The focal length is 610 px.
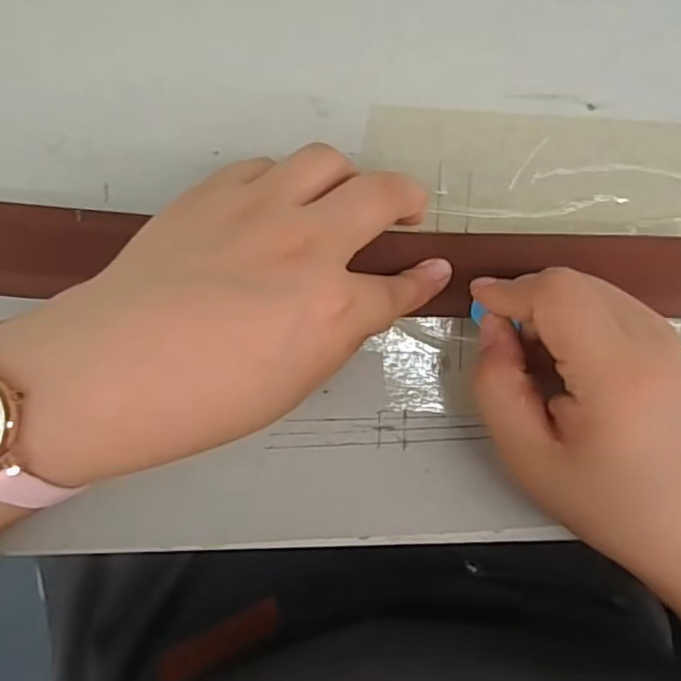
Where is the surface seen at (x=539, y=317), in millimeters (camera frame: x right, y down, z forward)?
(67, -8, 201)

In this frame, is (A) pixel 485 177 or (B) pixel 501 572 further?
(B) pixel 501 572

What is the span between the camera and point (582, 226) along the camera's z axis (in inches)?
10.32

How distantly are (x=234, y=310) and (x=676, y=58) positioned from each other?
23.2cm

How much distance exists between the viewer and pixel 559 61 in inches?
10.02

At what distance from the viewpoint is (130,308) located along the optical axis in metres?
0.185

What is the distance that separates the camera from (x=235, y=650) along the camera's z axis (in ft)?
1.021

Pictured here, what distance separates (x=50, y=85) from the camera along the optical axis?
249mm

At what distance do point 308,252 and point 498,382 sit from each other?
85 millimetres

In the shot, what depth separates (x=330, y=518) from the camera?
0.264m

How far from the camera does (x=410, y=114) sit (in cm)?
25.3

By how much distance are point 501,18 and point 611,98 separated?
61mm

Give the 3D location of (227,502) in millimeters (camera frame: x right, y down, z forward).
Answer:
(-45, 65, 262)

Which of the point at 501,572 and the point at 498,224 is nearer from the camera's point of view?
the point at 498,224

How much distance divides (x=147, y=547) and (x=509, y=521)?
0.151 metres

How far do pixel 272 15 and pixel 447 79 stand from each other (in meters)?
0.078

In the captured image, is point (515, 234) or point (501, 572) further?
point (501, 572)

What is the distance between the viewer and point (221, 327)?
0.180 metres

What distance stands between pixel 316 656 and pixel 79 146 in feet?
0.768

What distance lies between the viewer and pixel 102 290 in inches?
7.52

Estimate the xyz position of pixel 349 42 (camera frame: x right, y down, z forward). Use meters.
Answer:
(0.004, -0.126, 0.247)
